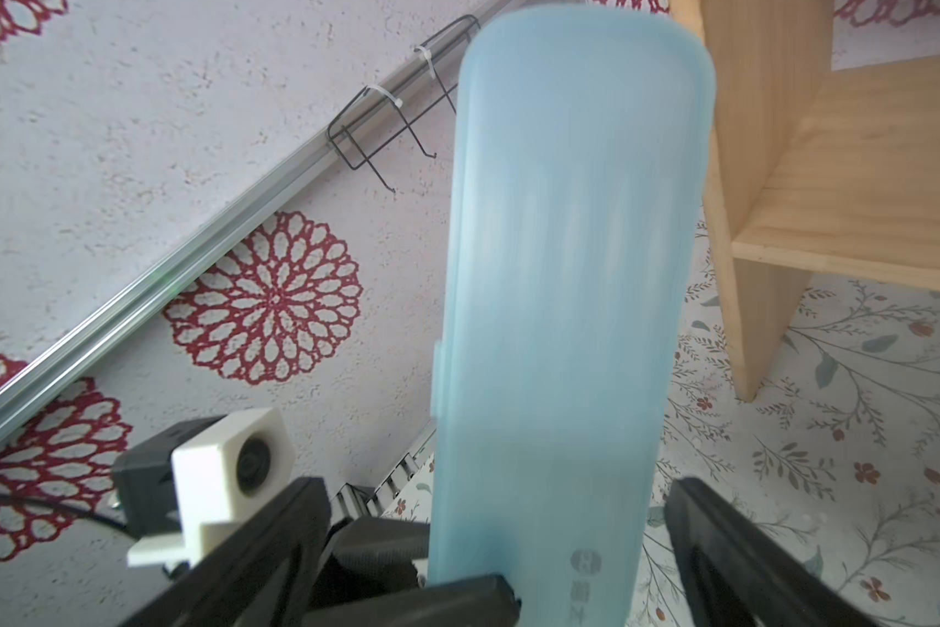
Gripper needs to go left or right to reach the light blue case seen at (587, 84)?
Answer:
right
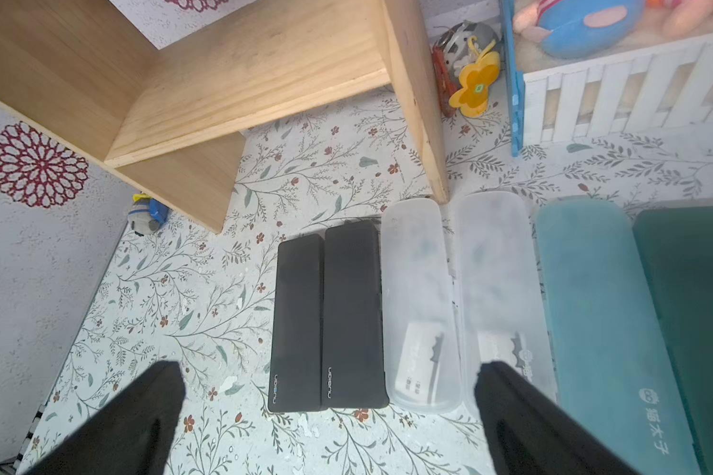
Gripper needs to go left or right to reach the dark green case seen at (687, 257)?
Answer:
right
